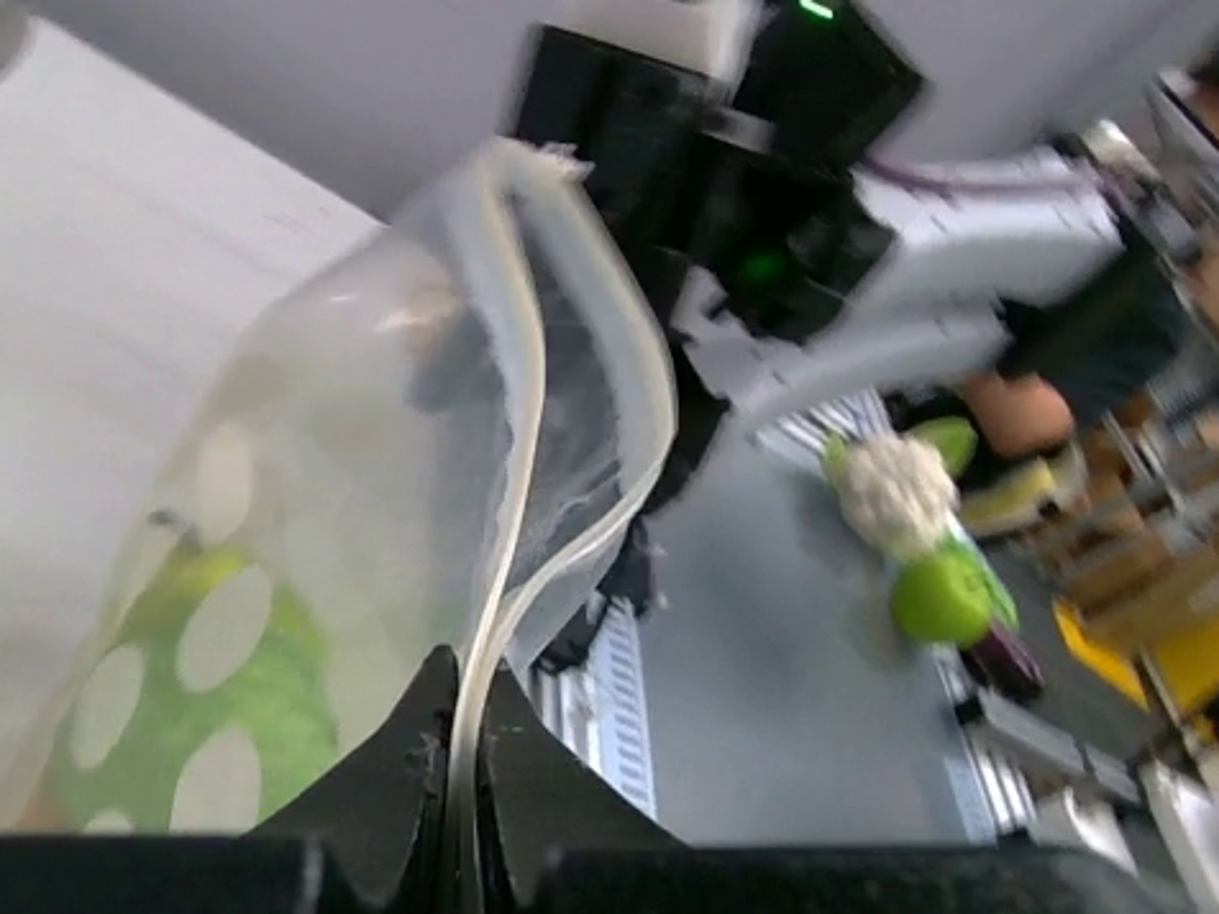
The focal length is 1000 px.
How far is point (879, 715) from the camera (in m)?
0.778
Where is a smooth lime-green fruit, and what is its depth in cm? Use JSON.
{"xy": [938, 595], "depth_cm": 83.8}
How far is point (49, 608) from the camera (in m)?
0.415
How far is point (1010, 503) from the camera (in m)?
1.621
